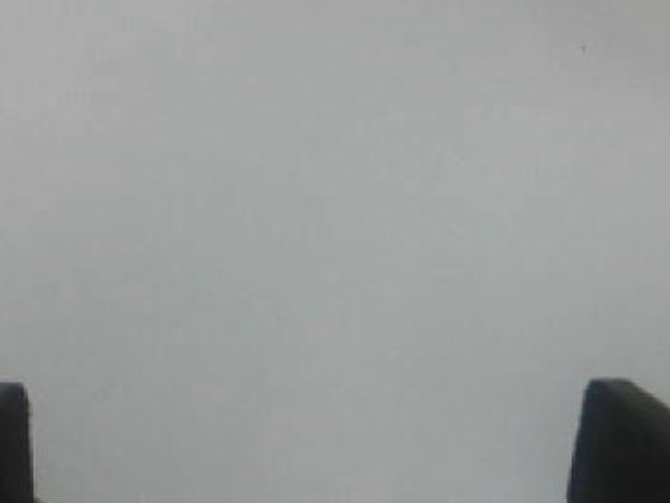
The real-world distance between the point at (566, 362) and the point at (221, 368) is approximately 131 mm.
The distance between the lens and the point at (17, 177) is 389 mm.
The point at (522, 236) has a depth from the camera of 386 mm.
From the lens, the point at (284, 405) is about 345 mm away.
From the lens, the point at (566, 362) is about 359 mm away.
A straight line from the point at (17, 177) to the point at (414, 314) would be 176 mm long.
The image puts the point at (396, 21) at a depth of 441 mm.
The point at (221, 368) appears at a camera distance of 351 mm.
